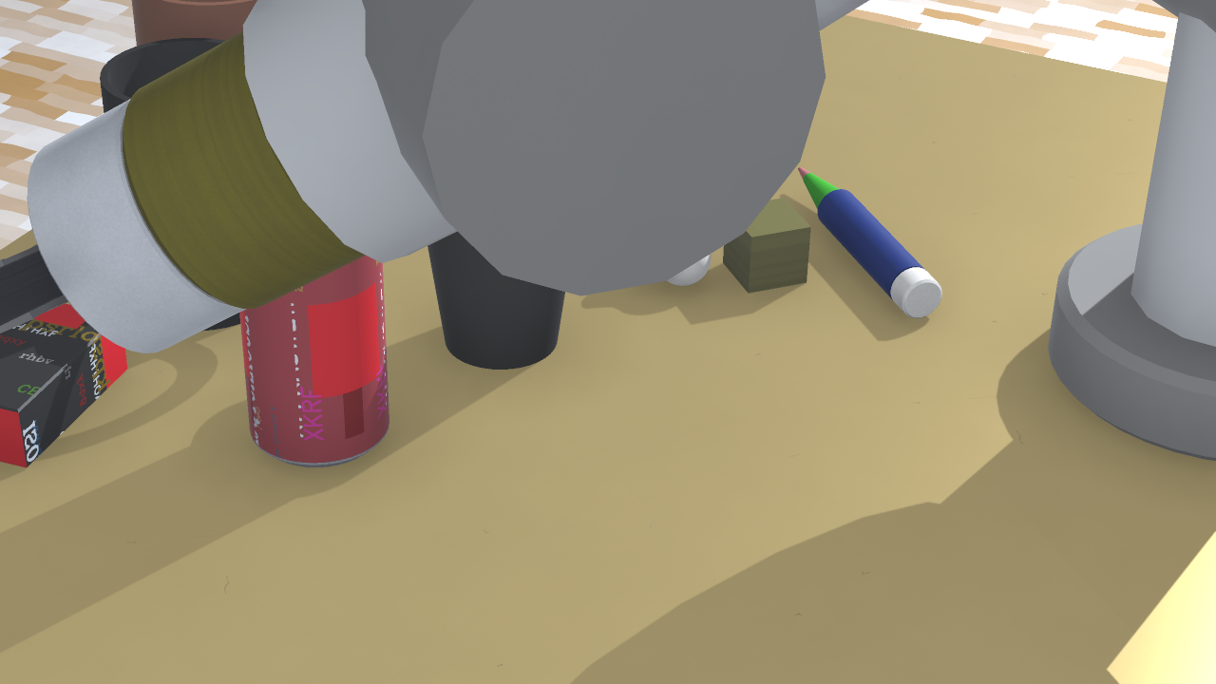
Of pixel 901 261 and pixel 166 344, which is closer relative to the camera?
pixel 166 344

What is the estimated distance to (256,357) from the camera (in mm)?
781

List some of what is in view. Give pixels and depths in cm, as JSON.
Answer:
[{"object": "marker", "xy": [874, 248], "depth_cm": 91.8}]

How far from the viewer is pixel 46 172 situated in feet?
1.938

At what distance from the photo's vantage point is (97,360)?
2.728 feet

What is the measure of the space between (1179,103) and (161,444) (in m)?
0.403

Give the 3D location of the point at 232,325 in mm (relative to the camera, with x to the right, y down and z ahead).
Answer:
(-156, -7, 886)

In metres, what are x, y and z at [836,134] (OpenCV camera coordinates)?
(0.112, -0.101, 1.046)

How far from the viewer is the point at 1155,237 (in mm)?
825

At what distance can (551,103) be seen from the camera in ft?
1.675

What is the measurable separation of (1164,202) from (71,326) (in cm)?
42.4

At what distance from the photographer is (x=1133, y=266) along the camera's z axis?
2.860ft

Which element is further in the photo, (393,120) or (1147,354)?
(1147,354)

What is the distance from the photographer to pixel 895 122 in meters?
1.059

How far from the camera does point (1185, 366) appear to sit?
0.808 m

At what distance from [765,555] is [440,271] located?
180 mm

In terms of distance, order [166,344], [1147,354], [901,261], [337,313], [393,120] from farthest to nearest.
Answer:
[901,261] > [1147,354] > [337,313] > [166,344] > [393,120]

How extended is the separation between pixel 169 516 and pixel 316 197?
257 mm
